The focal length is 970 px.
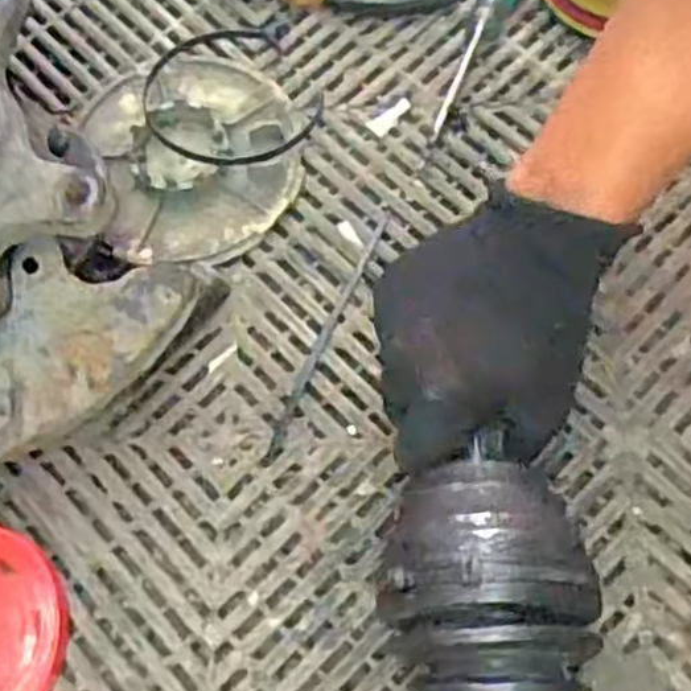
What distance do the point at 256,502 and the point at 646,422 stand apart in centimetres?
20.0

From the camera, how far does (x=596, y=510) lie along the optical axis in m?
0.48

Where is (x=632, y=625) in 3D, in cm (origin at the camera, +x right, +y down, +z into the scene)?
(13.2, 12.8, 46.3)

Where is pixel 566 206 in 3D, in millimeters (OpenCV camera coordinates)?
(90, -58, 394)

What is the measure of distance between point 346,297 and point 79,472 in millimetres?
165

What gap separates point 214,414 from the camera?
50.5 cm

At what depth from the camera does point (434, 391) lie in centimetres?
40.6

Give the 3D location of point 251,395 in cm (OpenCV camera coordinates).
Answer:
(-4.9, 2.5, 50.9)

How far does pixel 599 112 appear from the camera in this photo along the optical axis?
14.88 inches

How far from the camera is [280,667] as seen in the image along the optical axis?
464 millimetres

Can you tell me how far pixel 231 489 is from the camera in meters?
0.49

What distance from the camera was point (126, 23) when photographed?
1.935 ft

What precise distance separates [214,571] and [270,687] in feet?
0.19

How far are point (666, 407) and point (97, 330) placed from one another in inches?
11.19

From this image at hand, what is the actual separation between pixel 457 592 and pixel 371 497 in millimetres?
123

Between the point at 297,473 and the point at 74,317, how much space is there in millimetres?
140

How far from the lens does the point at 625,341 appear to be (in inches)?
20.05

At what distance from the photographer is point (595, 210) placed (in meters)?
0.39
